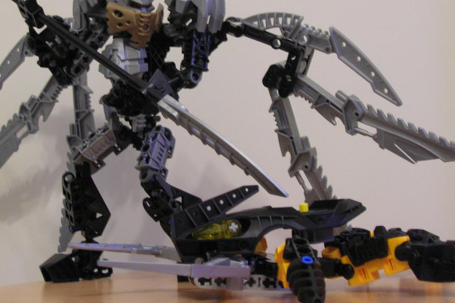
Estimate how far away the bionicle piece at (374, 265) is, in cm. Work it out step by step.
Edges: (321, 254), (409, 240)
Actual span ≈ 4.7 cm
Span in the image = √((409 - 321)² + (254 - 240)²) = 89 px
Focal length ≈ 1000 px
Depth = focal length × actual span / span in the image = 1000 × 4.7 / 89 = 52.8 cm
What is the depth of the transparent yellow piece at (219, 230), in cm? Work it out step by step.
Edges: (192, 234), (241, 229)
Actual span ≈ 2.7 cm
Span in the image = √((241 - 192)² + (234 - 229)²) = 49 px
Depth = focal length × actual span / span in the image = 1000 × 2.7 / 49 = 55.1 cm
